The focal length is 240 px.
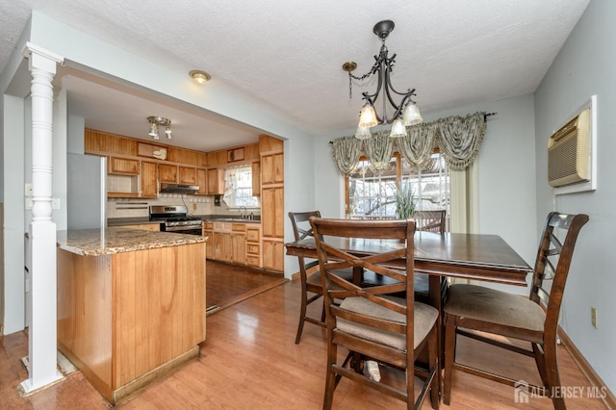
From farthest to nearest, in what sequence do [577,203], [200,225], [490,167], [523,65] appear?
[200,225], [490,167], [523,65], [577,203]

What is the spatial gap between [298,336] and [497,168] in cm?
303

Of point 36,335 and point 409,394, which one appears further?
point 36,335

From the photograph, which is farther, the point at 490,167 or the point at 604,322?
the point at 490,167

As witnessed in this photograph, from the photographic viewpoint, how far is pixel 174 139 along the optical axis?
4.54 meters

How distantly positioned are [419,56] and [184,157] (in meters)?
4.74

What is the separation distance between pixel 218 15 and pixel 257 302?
2744 mm

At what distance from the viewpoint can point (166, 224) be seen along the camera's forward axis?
14.8ft

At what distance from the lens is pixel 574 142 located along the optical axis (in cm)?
176

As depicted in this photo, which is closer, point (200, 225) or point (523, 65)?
point (523, 65)

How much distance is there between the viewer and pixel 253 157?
490cm

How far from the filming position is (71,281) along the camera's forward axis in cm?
179

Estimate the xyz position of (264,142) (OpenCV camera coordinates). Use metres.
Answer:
(-0.75, -1.07, 4.21)

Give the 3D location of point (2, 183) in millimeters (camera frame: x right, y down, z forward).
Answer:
(-2812, -199, 2248)

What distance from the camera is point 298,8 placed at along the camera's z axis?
1.58 m

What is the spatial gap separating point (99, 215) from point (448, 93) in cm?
426

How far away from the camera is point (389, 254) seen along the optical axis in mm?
1015

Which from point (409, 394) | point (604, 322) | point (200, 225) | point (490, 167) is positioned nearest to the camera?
point (409, 394)

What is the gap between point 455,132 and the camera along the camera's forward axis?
312cm

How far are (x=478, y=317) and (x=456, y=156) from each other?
7.78ft

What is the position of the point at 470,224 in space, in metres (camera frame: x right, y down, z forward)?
(2.09, 0.25, 3.14)

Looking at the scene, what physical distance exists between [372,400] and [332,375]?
391mm

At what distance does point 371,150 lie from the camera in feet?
12.3
